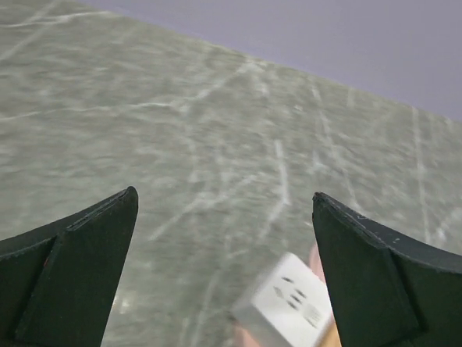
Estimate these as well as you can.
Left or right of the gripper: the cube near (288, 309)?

right

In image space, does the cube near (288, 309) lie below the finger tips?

yes

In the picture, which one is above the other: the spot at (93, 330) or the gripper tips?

the gripper tips

